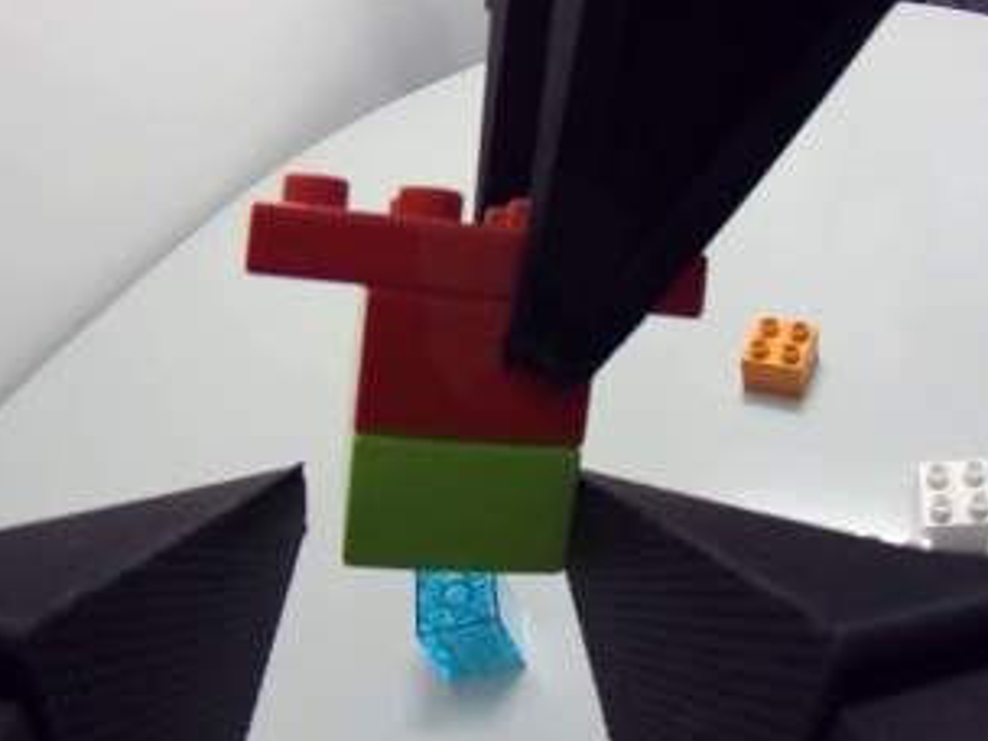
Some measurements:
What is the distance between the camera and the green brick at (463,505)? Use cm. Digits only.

9.6

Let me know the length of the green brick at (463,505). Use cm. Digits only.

3.0

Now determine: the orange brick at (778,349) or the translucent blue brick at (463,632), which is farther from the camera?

orange brick

